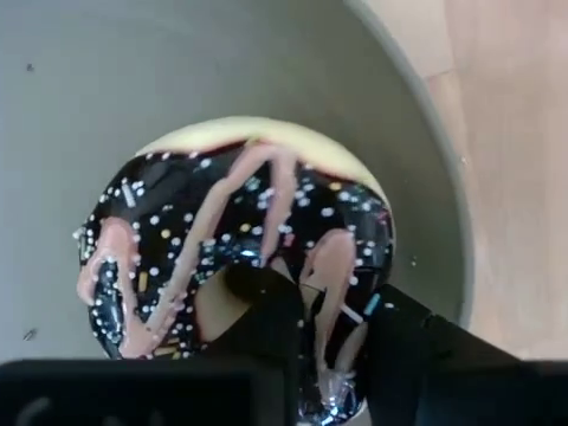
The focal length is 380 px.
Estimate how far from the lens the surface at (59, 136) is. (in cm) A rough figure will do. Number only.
11
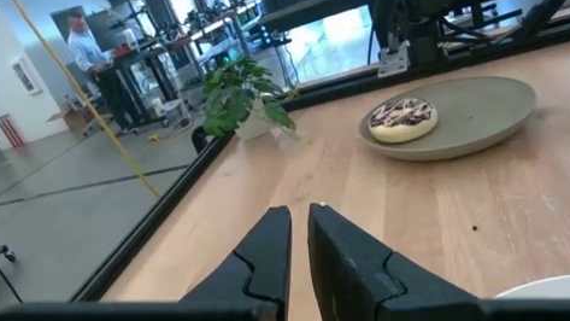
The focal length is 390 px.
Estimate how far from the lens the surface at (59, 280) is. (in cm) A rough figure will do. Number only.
215
